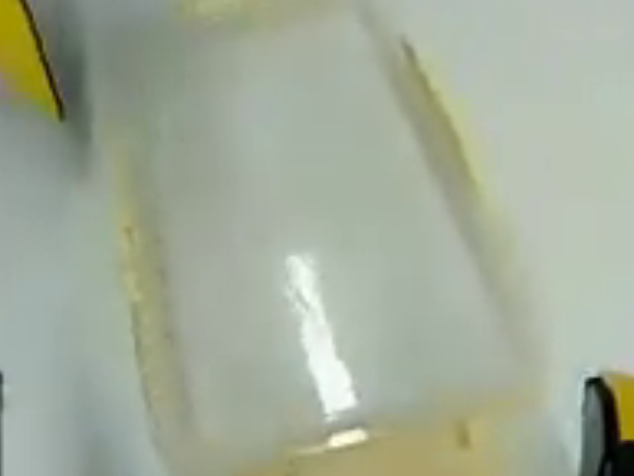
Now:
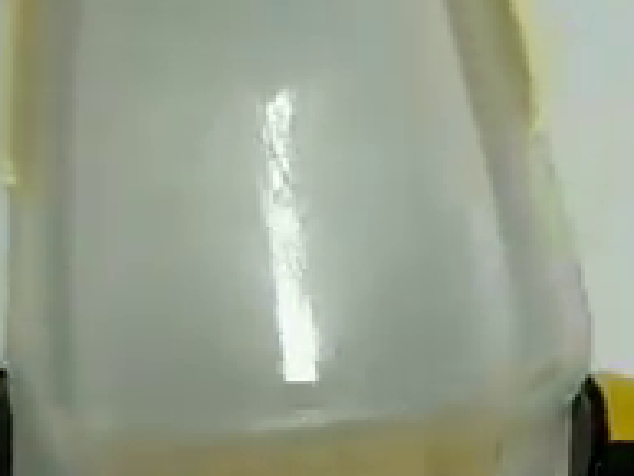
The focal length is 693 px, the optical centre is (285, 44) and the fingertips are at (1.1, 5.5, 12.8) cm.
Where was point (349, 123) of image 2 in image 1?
[359, 249]
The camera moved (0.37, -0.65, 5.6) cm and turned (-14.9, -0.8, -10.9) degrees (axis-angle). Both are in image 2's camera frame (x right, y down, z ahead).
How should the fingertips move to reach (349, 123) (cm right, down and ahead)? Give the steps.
In image 1: (359, 249)
Lens distortion: too large to triangulate
Estimated depth ~ 14.7 cm
Right of the camera = (x - centre x) * depth / focal length = (349 - 285) * 14.7 / 693 = 1.4 cm
Down from the camera = (y - centre y) * depth / focal length = (123 - 44) * 14.7 / 693 = 1.7 cm
From the fingertips = (right, down, depth) - fingertips = (1.4, 1.7, 14.7) - (1.1, 5.5, 12.8) = (0.3, -3.8, 1.9) cm
Between the fingers? no
